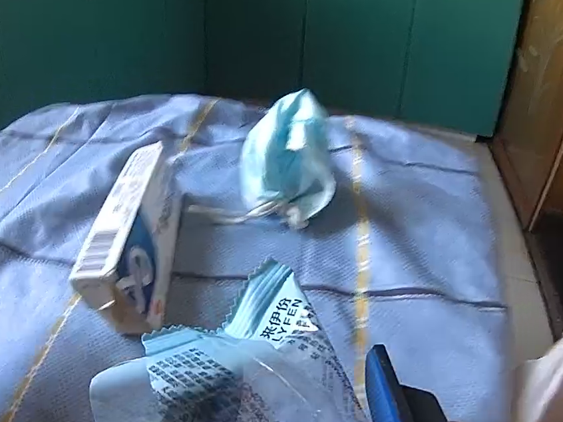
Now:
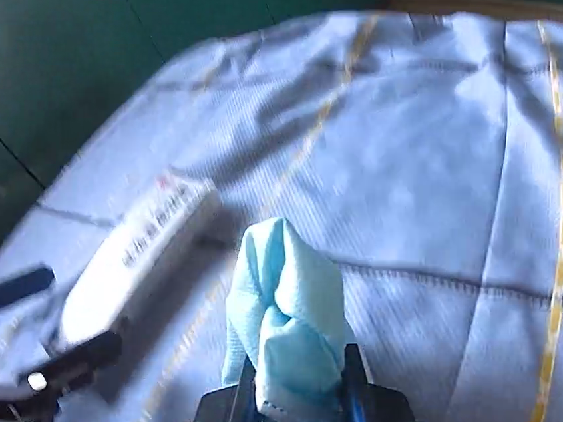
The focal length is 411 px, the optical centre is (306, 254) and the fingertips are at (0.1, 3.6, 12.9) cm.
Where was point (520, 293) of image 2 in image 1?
[333, 292]
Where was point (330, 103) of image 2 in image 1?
[170, 164]
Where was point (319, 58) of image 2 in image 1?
[164, 127]
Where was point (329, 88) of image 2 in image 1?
[169, 152]
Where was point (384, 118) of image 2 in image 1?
[217, 178]
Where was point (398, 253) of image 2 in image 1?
[230, 268]
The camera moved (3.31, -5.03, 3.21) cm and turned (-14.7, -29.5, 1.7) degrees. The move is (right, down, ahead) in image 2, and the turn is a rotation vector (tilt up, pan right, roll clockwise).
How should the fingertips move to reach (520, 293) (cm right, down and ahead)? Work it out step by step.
Match in image 1: (333, 292)
Lens distortion: significant, but it mostly cancels in the depth
Corrected for the turn = (333, 292) rotated by (14.7, 29.5, -1.7) degrees = (578, 176)
Disparity in y = 176 - 293 = -117 px
Pixels from centre = 176 - 254 = -78 px
Depth = (focal length · move down - pixels from centre · move ahead) / disparity = (411 · (-5.03) - (-78) · 3.21) / (-117) = (-2067.33 - (-250.38)) / (-117) = -1816.95 / (-117) = 15.5 cm
Right of the camera ≈ 8.9 cm
Down from the camera ≈ 1.6 cm
From the fingertips = (right, down, depth) - fingertips = (8.9, 1.6, 15.5) - (0.1, 3.6, 12.9) = (8.8, -2.0, 2.6) cm
Between the fingers? no
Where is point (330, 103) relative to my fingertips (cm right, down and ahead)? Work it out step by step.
Match in image 1: (170, 164)
Lens distortion: small
Corrected for the turn = (170, 164) rotated by (14.7, 29.5, -1.7) degrees = (382, 49)
Disparity in y = 49 - 103 = -54 px
Pixels from centre = 49 - 254 = -205 px
Depth = (focal length · move down - pixels from centre · move ahead) / disparity = (411 · (-5.03) - (-205) · 3.21) / (-54) = (-2067.33 - (-658.05)) / (-54) = -1409.28 / (-54) = 26.1 cm
Right of the camera ≈ 1.6 cm
Down from the camera ≈ -10.1 cm
From the fingertips = (right, down, depth) - fingertips = (1.6, -10.1, 26.1) - (0.1, 3.6, 12.9) = (1.5, -13.7, 13.2) cm
Between the fingers? no
